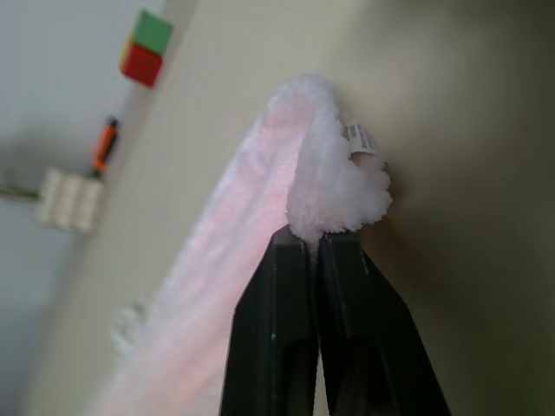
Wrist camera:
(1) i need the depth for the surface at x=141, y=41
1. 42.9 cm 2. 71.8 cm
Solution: 1. 42.9 cm
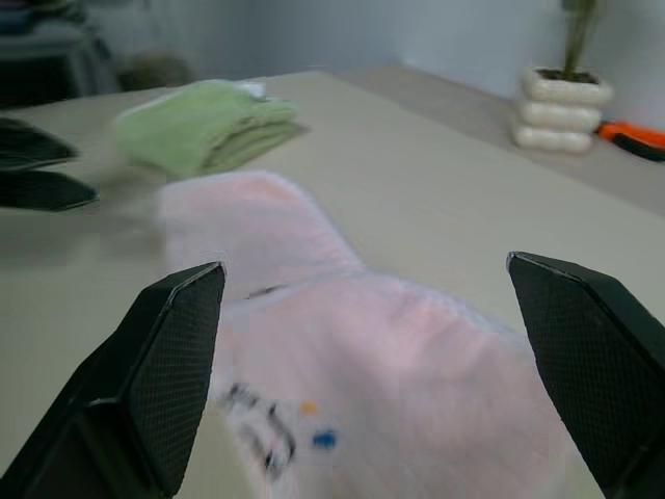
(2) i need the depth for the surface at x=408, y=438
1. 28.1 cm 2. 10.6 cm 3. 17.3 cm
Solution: 3. 17.3 cm
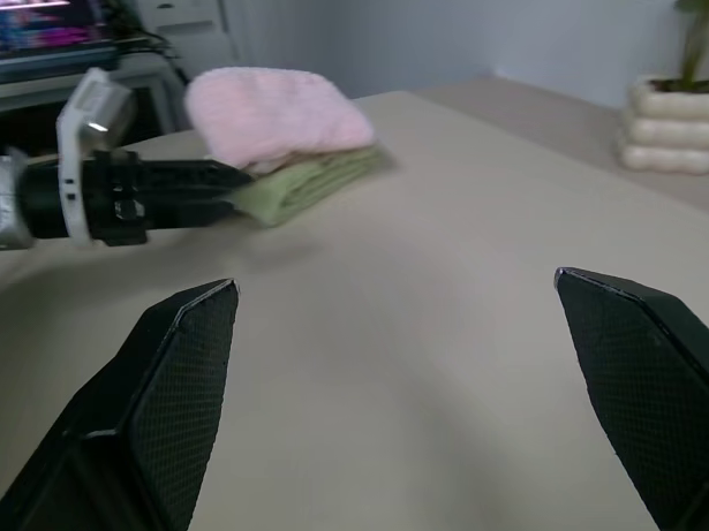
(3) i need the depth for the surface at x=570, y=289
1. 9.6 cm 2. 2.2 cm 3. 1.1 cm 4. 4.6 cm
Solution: 1. 9.6 cm
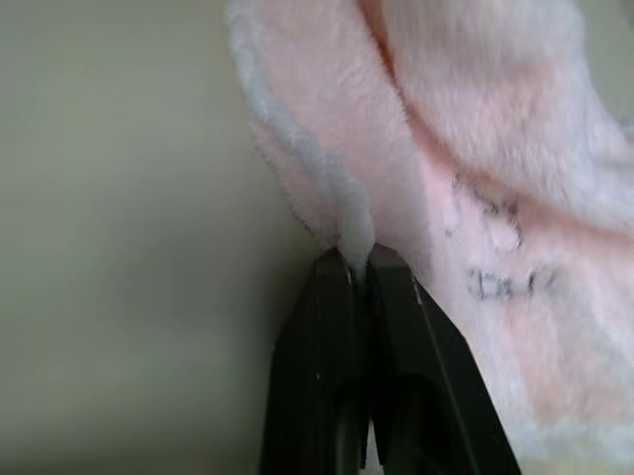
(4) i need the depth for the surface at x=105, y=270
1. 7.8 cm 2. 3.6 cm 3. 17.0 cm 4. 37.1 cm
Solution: 1. 7.8 cm
